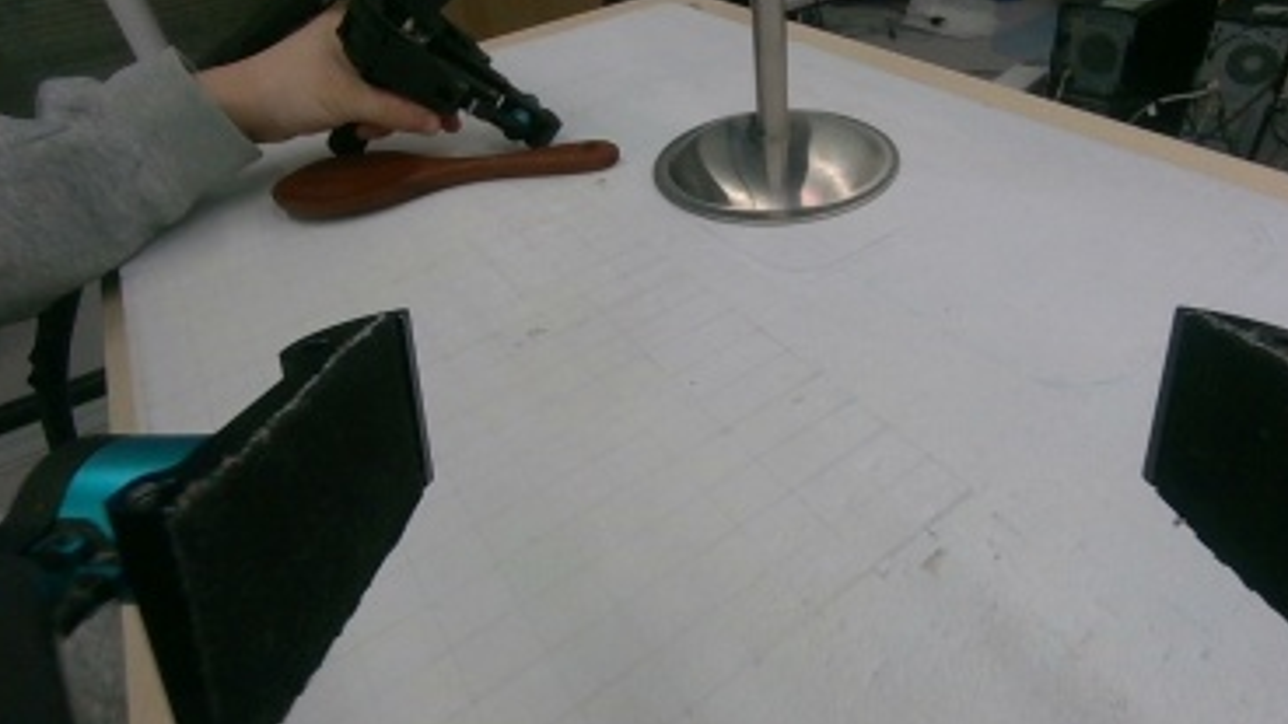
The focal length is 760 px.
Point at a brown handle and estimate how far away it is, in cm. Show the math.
Position in the image: (355, 183)
Opposite edges: (274, 197), (606, 142)
Size in pixels = √((606 - 274)² + (197 - 142)²) = 337 px
Real size ≈ 20.3 cm
Depth = focal length · real size / size in pixels = 760 · 20.3 / 337 = 45.8 cm
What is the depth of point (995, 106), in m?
0.50
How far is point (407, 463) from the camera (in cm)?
8.6
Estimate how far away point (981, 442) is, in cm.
27.3
